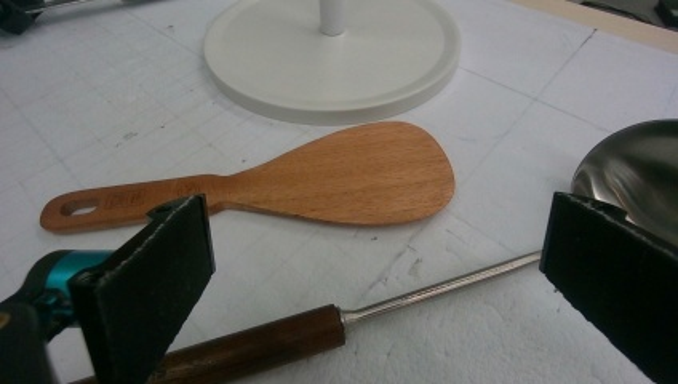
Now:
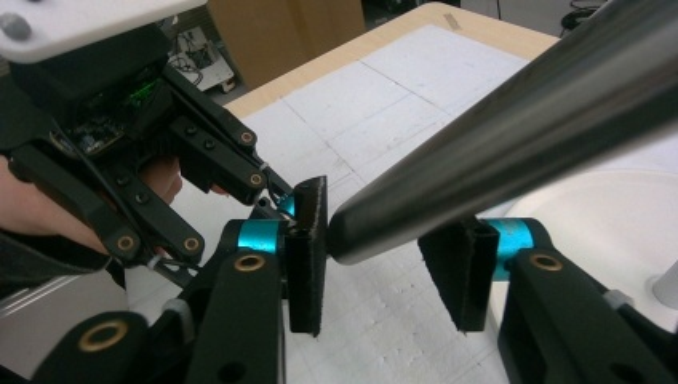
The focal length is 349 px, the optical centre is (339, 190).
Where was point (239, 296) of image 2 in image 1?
on the gripper
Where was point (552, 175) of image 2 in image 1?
out of view
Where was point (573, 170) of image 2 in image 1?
out of view
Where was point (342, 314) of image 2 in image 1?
[73, 83]
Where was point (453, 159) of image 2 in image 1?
out of view
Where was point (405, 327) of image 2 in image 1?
[132, 81]
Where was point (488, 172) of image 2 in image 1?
out of view
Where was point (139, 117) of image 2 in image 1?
out of view
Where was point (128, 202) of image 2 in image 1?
out of view
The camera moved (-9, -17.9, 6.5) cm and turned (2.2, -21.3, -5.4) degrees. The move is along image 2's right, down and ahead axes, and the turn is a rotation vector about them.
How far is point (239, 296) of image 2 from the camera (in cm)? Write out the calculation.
In image 1: it moves with the camera, so can't triangulate
Depth: about 5.9 cm
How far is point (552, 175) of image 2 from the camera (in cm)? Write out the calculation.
In image 1: out of view, so can't triangulate
Depth: about 5.8 cm
